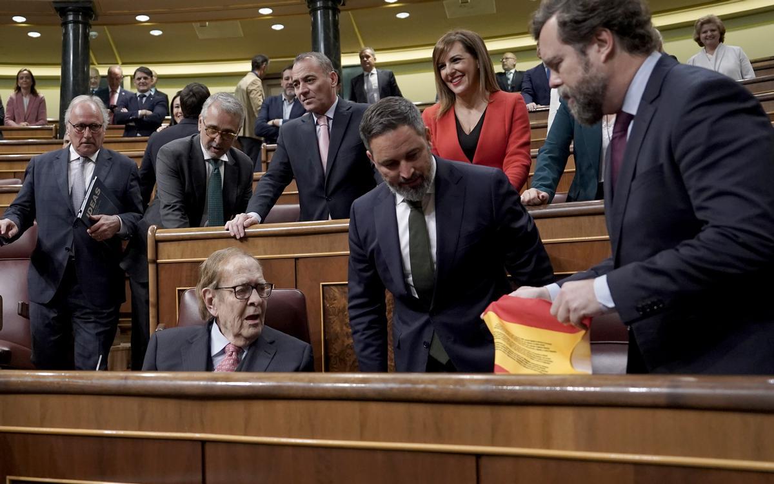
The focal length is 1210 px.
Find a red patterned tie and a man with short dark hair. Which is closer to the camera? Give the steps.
Red patterned tie: at (618, 144), depth ≈ 247.4 cm
Man with short dark hair: at (432, 248), depth ≈ 305.8 cm
Comparison: 247.4 < 305.8
Closer: red patterned tie
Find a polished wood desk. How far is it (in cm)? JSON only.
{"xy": [327, 266], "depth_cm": 383.1}
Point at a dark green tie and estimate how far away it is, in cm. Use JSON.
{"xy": [422, 268], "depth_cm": 302.7}
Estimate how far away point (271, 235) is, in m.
3.852
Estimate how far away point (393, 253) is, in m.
3.053
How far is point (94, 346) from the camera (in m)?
4.052
